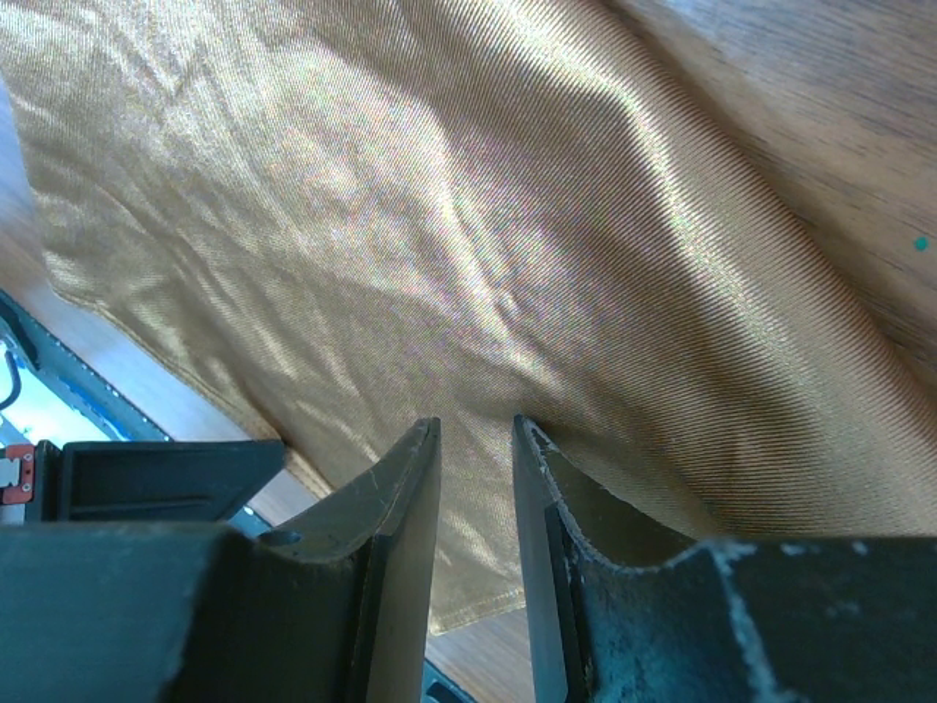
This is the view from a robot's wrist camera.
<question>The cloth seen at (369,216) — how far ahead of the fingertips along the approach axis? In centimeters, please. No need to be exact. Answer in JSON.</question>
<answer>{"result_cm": 3}</answer>
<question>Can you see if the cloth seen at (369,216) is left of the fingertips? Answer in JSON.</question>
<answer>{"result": true}</answer>
